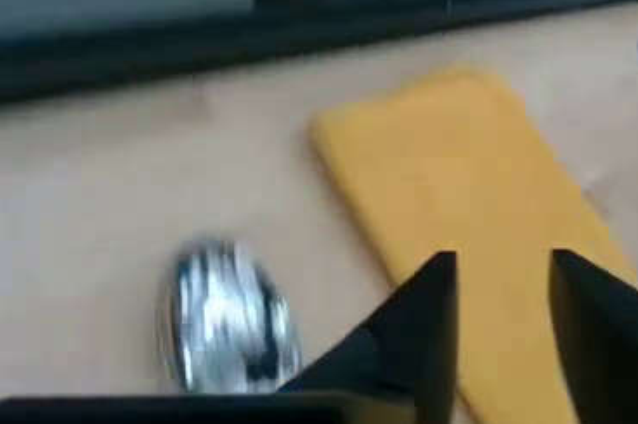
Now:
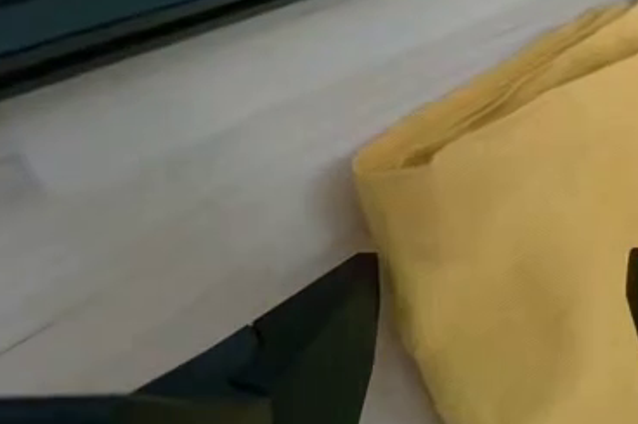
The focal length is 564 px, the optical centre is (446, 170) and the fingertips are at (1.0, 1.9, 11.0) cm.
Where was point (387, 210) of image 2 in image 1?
[337, 136]
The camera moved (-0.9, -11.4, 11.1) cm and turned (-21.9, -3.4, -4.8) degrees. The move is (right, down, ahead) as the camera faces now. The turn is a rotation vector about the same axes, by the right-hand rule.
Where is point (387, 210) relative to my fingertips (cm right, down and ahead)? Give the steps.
Same point in image 1: (337, 136)
Lens distortion: small
With the camera's turn undone = (337, 136) rotated by (21.9, 3.4, 4.8) degrees = (375, -104)
Disparity in y = -104 - 210 = -314 px
Pixels from centre = -104 - 170 = -274 px
Depth = (focal length * move down - pixels from centre * move ahead) / disparity = (564 * (-11.4) - (-274) * 11.1) / (-314) = (-6429.6 - (-3041.4)) / (-314) = -3388.2 / (-314) = 10.8 cm
Right of the camera = (x - centre x) * depth / focal length = (387 - 446) * 10.8 / 564 = -1.1 cm
Down from the camera = (y - centre y) * depth / focal length = (210 - 170) * 10.8 / 564 = 0.8 cm
From the fingertips = (right, down, depth) - fingertips = (-1.1, 0.8, 10.8) - (1.0, 1.9, 11.0) = (-2.1, -1.1, -0.2) cm
Between the fingers? maybe
